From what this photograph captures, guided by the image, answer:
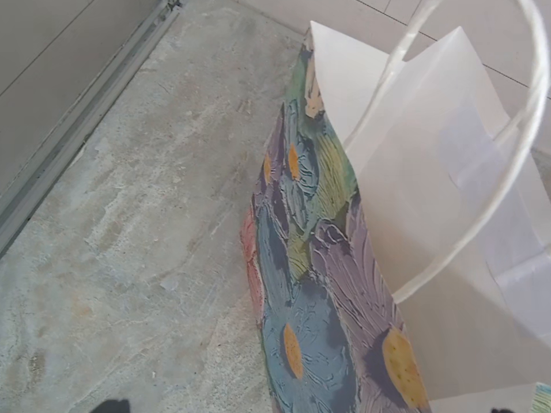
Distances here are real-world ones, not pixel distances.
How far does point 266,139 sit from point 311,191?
28.9 centimetres

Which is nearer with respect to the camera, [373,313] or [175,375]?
[373,313]

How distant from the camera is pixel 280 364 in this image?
31.9cm

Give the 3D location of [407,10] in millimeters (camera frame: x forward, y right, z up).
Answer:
(525, 188, 258)

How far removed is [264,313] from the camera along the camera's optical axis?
0.353 metres

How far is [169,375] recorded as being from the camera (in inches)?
14.42

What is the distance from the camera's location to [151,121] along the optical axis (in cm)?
46.9

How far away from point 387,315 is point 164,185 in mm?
337

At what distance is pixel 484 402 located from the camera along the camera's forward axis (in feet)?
0.607

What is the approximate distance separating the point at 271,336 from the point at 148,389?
12.1 centimetres

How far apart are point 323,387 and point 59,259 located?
11.21 inches

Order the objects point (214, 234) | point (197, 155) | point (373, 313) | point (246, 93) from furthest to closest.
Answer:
point (246, 93) > point (197, 155) > point (214, 234) > point (373, 313)

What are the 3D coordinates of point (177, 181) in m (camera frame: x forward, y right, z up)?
(0.444, -0.108, 0.026)

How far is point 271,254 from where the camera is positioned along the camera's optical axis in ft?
1.000

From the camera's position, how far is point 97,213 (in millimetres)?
412

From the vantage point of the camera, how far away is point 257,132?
49.5 cm

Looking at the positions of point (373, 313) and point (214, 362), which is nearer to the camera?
point (373, 313)

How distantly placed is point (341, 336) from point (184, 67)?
0.421 metres

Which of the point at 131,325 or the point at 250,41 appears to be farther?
the point at 250,41

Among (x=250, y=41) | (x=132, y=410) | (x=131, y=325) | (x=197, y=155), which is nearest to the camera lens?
(x=132, y=410)

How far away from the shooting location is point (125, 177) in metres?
0.433

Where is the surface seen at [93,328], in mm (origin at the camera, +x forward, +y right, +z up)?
(369, -162, -102)
